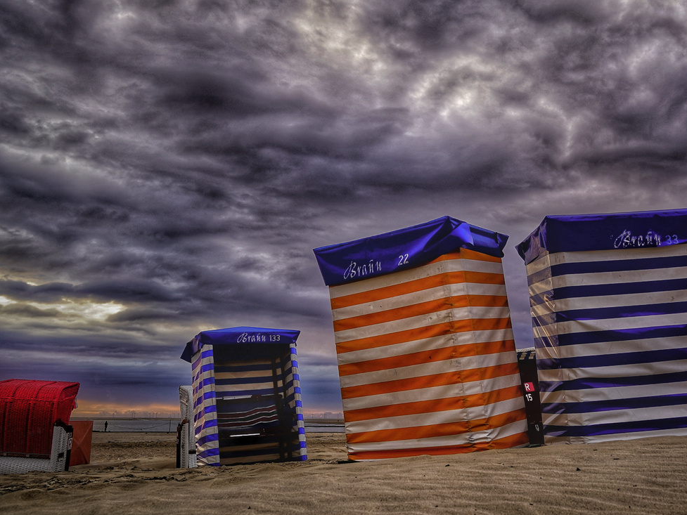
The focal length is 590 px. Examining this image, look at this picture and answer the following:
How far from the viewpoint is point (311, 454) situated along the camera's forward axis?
9.92 metres

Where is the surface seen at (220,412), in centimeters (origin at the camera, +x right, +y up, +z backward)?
(-174, -224, -894)

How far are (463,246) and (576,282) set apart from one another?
1192mm

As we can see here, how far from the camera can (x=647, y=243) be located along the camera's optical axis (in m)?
5.70

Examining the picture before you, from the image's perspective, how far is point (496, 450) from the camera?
553 cm

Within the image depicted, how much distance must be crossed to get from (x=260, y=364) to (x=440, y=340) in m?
4.41

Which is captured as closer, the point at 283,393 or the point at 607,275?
the point at 607,275

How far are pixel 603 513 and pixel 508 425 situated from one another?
10.3 ft

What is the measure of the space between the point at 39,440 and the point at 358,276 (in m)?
3.94

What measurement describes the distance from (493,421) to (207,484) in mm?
2648

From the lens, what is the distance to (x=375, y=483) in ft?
13.4

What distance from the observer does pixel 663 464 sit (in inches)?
148

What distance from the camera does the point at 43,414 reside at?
6973 mm

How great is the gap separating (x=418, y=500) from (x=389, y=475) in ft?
3.64

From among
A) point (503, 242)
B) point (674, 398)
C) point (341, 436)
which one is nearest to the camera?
point (674, 398)

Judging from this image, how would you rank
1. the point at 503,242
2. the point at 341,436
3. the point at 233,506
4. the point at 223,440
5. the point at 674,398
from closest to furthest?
the point at 233,506
the point at 674,398
the point at 503,242
the point at 223,440
the point at 341,436

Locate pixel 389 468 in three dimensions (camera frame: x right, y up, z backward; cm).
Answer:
(39, -172, -487)

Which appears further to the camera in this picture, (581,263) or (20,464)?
(20,464)

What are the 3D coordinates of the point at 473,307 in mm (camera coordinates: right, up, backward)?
(1320, -500, -5813)

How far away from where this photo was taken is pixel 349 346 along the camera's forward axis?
623cm

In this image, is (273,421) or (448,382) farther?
(273,421)

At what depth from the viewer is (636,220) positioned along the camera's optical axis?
5711mm

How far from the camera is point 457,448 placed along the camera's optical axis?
5.59 m
